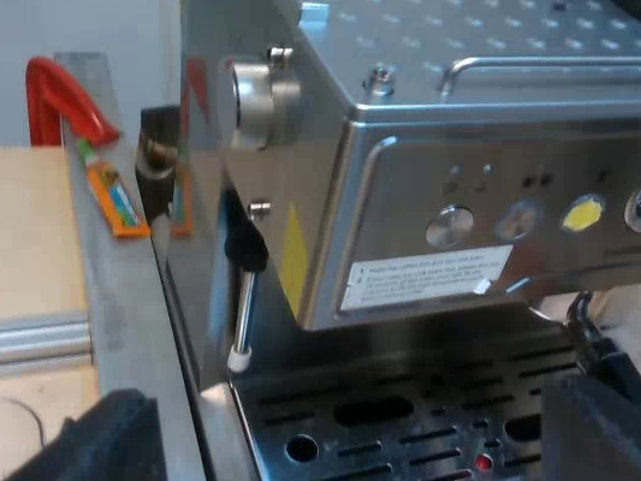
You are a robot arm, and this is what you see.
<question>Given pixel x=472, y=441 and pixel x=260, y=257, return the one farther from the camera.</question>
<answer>pixel x=472, y=441</answer>
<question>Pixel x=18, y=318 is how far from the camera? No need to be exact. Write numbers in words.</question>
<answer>fifty centimetres</answer>
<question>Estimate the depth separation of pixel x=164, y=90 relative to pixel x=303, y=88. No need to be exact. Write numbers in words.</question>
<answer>ninety-seven centimetres</answer>
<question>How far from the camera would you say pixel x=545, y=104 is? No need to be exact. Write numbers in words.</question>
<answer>twenty-four centimetres</answer>
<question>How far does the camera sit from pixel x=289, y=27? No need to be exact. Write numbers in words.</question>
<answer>twenty-six centimetres</answer>
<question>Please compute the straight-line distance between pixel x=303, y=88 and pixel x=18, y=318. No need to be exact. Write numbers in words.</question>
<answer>thirty-three centimetres</answer>
